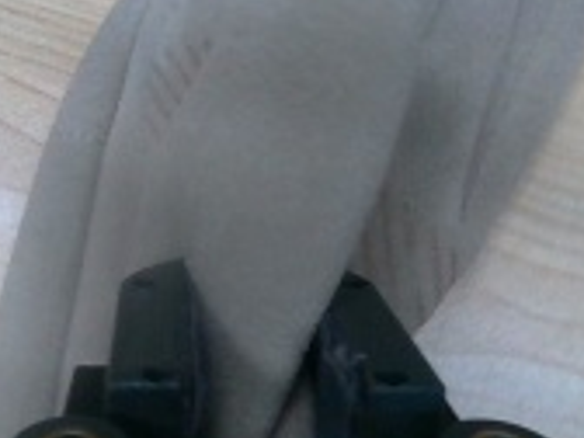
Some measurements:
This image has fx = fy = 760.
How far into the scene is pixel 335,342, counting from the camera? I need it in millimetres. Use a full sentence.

Measured from the camera, pixel 335,342 is 86 millimetres away.

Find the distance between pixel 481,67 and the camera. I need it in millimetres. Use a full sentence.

From where the picture was taken, pixel 481,67 is about 132 millimetres away.

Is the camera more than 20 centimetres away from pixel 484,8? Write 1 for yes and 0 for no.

0

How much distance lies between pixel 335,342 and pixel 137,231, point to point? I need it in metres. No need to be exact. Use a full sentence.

The distance separating pixel 335,342 and pixel 137,231 is roughly 0.04 metres.

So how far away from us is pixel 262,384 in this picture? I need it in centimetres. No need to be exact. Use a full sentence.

Looking through the camera, pixel 262,384 is about 9 centimetres away.

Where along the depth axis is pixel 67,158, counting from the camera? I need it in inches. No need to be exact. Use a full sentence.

Relative to the camera, pixel 67,158 sits at a depth of 4 inches.

